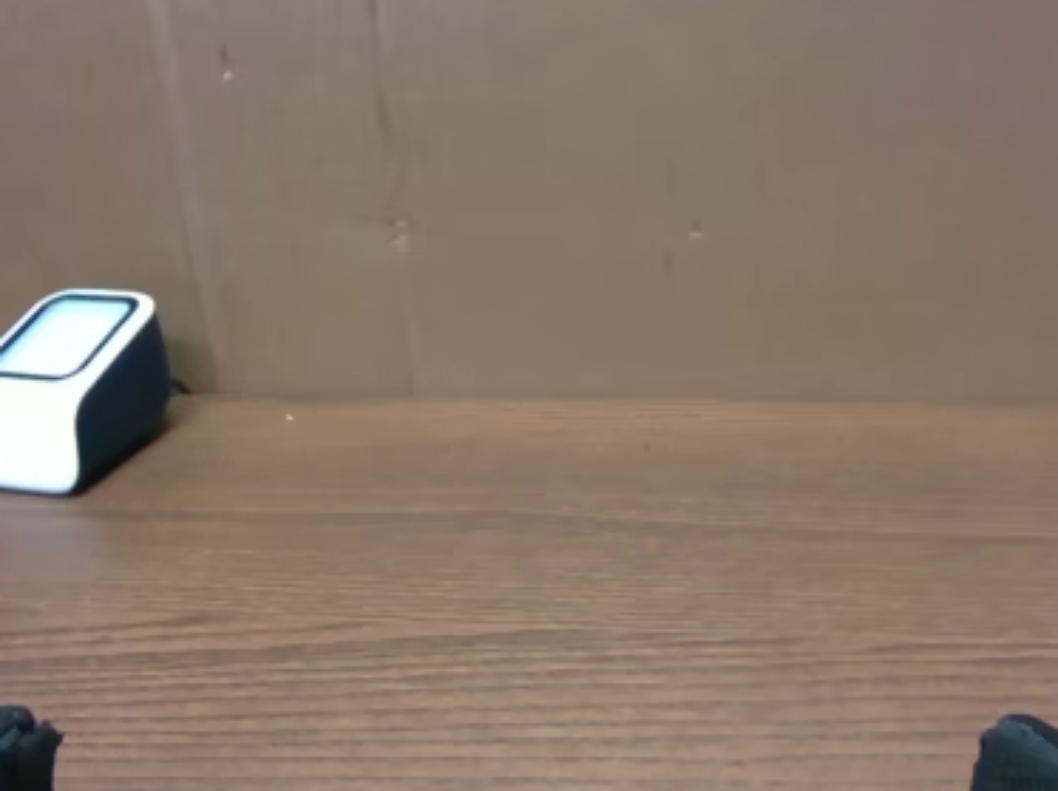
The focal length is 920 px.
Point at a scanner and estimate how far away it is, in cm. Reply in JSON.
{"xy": [58, 389], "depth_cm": 52.7}
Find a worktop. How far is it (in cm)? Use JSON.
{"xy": [628, 622], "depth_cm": 41.4}
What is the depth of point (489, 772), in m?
0.337
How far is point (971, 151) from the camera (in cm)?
55.0
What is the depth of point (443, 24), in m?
0.550
